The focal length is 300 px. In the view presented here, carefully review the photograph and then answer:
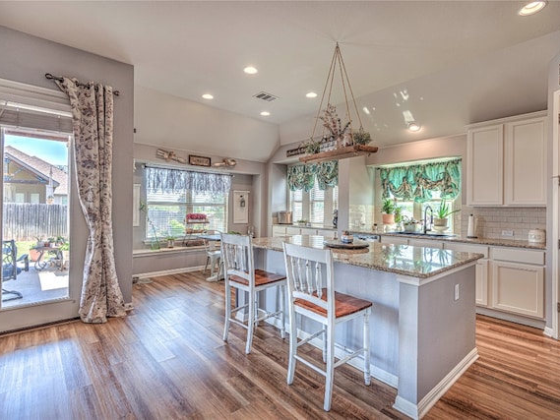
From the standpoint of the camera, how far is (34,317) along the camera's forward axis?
120 inches

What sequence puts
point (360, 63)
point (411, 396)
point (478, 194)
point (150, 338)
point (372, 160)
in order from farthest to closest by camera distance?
point (372, 160), point (478, 194), point (360, 63), point (150, 338), point (411, 396)

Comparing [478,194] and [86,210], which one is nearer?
[86,210]

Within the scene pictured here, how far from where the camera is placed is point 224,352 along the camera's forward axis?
265cm

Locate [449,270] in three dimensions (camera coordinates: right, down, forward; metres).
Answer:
(1.21, 0.43, 2.13)

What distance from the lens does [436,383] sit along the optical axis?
2096mm

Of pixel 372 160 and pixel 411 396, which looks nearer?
pixel 411 396

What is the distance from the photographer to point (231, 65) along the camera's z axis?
348 cm

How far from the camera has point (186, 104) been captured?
4.82m

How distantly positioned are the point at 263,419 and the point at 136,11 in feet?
10.8

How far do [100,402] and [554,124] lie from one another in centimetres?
470

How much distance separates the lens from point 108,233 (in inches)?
132

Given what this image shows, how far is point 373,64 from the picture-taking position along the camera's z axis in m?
3.44

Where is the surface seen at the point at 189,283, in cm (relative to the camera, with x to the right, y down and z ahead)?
(-156, 127, 504)

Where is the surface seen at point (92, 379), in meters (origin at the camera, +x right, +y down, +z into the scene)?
(-1.42, 1.27, 2.19)

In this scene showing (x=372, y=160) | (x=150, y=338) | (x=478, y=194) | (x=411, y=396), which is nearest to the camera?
(x=411, y=396)

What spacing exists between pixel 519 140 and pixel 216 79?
3941 millimetres

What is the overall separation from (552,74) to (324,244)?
9.76ft

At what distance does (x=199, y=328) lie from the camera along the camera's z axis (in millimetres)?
3183

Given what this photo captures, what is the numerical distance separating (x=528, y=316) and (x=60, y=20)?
5.73m

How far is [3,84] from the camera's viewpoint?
2.81m

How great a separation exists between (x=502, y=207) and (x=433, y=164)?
128cm

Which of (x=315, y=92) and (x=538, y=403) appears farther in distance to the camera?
(x=315, y=92)
